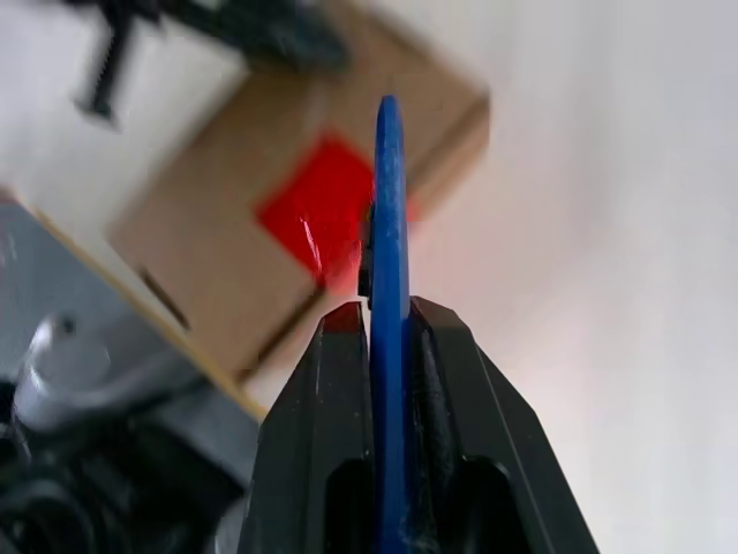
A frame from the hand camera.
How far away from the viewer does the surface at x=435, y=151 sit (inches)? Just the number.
6.2
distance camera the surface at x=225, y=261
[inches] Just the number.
6.5
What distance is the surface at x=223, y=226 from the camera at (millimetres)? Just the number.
169
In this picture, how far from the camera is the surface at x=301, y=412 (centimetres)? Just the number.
6.3
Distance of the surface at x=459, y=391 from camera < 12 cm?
Yes
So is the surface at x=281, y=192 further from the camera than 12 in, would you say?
No
